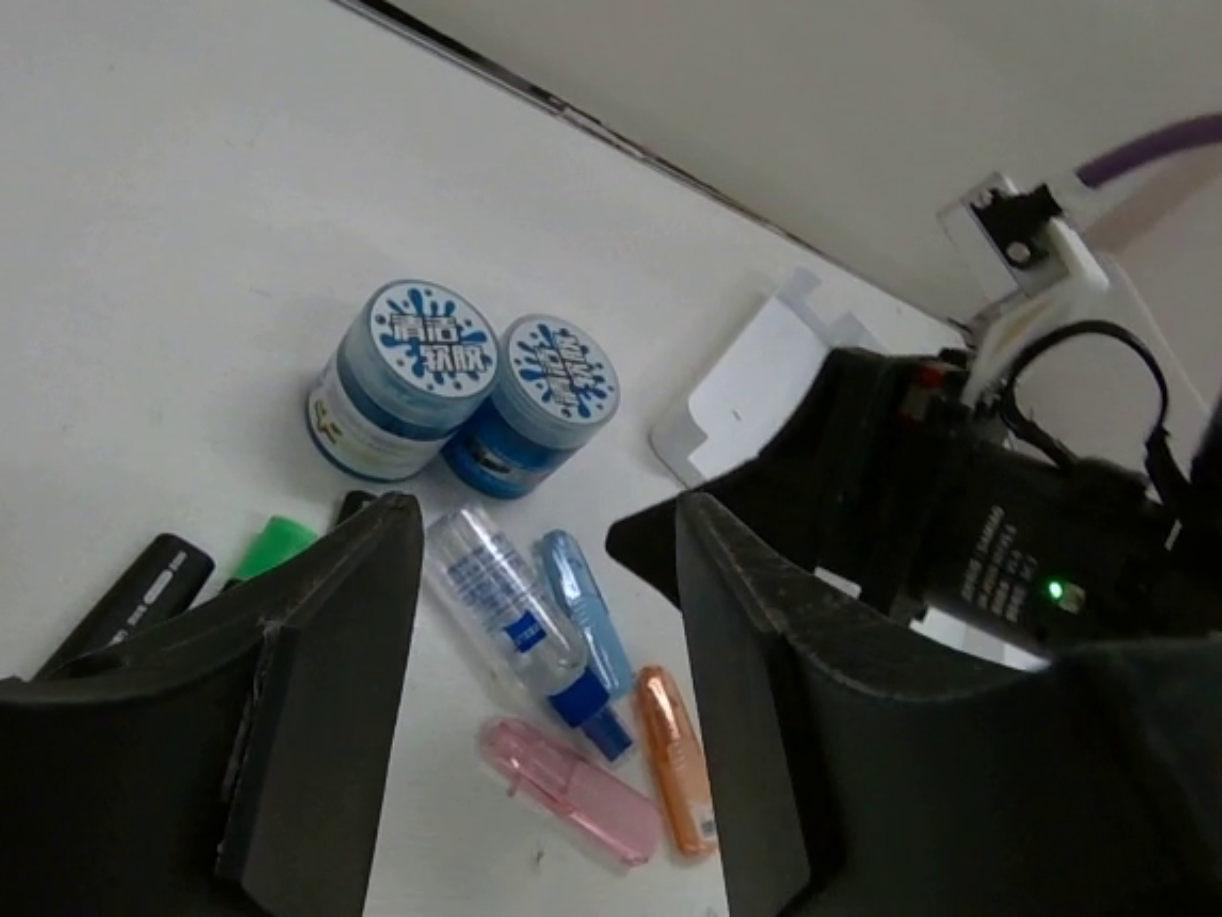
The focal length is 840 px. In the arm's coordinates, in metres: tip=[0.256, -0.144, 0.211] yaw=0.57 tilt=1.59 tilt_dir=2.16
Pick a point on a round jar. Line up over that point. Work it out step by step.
Round jar: at (410, 374)
Where the gripper would land: (229, 797)
Gap right in the picture ≈ 0.013 m
Gap up in the picture ≈ 0.146 m
Picture right, in the arm's axes = (cos(yaw), sin(yaw)) = (cos(0.57), sin(0.57)) = (0.842, 0.540)
Picture up, in the arm's axes = (-sin(yaw), cos(yaw)) = (-0.540, 0.842)
Move = gap right · picture right + gap up · picture up = 0.013 · (0.842, 0.540) + 0.146 · (-0.540, 0.842) = (-0.068, 0.130) m
Goal = tip + move = (0.256, -0.144) + (-0.068, 0.130) = (0.188, -0.014) m
Length of the move = √((-0.068)² + 0.130²) = 0.147 m
Lined up before moving (within 0.02 m)? 0.147 ≥ 0.02, so no
